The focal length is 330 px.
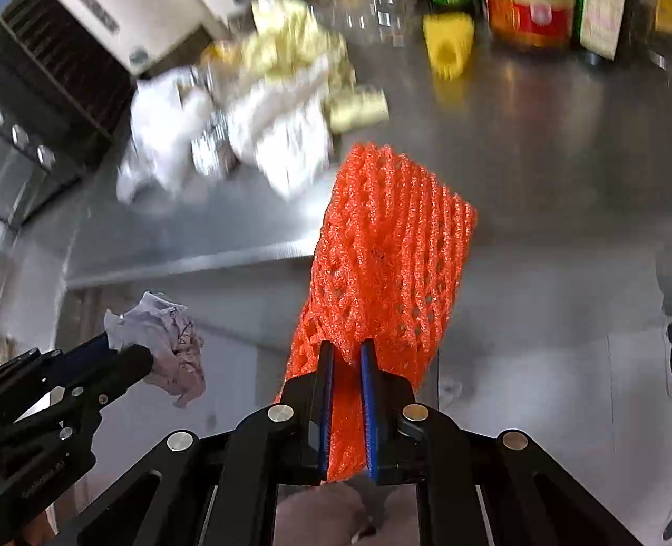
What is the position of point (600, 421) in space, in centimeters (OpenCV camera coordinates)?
(77.3, 43.8, 63.6)

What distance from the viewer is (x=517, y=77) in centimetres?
20.1

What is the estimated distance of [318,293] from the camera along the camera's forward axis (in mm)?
118

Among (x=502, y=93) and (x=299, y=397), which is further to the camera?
(x=502, y=93)

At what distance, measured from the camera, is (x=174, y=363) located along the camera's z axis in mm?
158

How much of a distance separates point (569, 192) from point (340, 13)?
264mm

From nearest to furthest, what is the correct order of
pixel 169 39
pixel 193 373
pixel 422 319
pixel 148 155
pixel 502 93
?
pixel 422 319
pixel 193 373
pixel 502 93
pixel 148 155
pixel 169 39

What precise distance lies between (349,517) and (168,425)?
0.45m

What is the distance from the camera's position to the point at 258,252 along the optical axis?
0.22 meters

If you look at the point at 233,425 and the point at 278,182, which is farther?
the point at 233,425

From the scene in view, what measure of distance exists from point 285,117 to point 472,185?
142 mm

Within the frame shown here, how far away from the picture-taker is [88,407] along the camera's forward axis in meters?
0.10

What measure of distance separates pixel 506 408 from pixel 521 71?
33.58 inches

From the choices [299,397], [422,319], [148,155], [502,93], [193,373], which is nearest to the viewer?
[299,397]

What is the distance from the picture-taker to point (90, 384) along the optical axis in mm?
112

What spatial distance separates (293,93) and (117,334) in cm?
20.0

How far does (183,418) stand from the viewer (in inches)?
20.43

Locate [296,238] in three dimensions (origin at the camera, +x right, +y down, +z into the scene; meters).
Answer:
(-0.026, -0.023, 0.211)

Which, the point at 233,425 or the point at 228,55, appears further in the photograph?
the point at 233,425

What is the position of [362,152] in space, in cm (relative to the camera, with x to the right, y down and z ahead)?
(1.0, -4.6, 11.8)

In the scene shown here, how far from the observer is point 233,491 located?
4.8cm

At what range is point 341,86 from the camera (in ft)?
0.73

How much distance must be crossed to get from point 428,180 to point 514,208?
0.08 meters
